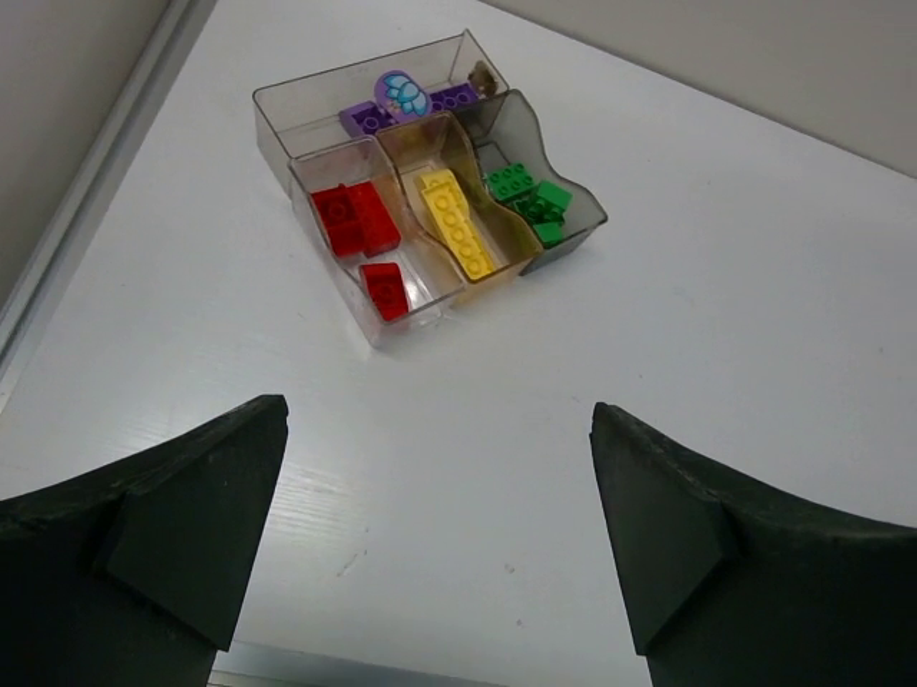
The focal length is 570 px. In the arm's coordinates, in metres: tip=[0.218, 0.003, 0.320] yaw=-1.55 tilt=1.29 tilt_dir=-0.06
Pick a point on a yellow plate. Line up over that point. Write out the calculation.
Yellow plate: pixel (459, 222)
Spot straight below the gripper: (334, 521)
Offset right in the image ≈ 0.085 m
Offset up in the image ≈ 0.261 m
Image right, in the arm's axes = (cos(yaw), sin(yaw)) = (cos(-1.55), sin(-1.55)) = (0.021, -1.000)
Image up, in the arm's axes = (-sin(yaw), cos(yaw)) = (1.000, 0.021)
Move = offset right × image right + offset up × image up = 0.085 × (0.021, -1.000) + 0.261 × (1.000, 0.021) = (0.263, -0.080) m
New position = tip + move = (0.218, 0.003) + (0.263, -0.080) = (0.481, -0.077) m
Distance to move = √(0.263² + (-0.080)²) = 0.275 m
Already lined up (within 0.02 m)? 0.275 ≥ 0.02, so no
